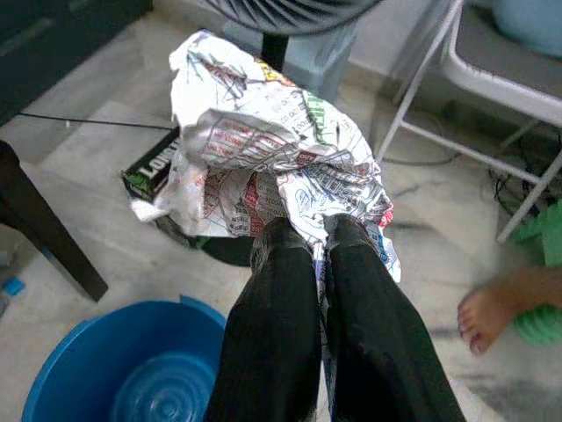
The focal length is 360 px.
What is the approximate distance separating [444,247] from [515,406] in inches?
14.34

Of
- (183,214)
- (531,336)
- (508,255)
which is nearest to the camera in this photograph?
(183,214)

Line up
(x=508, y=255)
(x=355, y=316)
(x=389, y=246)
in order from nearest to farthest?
1. (x=355, y=316)
2. (x=389, y=246)
3. (x=508, y=255)

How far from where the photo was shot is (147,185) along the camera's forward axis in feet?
2.360

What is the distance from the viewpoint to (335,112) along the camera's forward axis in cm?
8.4

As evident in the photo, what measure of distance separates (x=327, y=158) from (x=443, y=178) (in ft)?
3.524

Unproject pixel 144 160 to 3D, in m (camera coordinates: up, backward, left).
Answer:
(0.106, -0.753, 0.291)

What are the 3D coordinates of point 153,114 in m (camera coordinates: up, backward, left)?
(0.267, -0.988, 0.357)

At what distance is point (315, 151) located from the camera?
0.264 feet

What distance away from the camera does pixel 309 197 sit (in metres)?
0.088

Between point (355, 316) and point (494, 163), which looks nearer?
point (355, 316)

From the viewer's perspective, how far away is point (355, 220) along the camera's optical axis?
0.086m

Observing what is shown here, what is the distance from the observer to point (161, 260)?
31.18 inches

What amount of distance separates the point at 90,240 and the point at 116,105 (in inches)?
16.36

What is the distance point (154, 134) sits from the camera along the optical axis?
3.145 ft

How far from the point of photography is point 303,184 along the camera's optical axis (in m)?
0.088

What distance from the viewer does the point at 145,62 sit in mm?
1095

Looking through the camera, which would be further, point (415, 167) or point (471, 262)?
point (415, 167)

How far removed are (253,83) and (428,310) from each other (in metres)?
0.873

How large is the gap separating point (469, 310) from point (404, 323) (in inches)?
35.87

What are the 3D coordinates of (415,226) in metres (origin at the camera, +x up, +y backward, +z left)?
(-0.042, -0.942, -0.357)

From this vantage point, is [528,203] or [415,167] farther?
[415,167]

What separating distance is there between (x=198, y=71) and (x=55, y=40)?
1.135 m
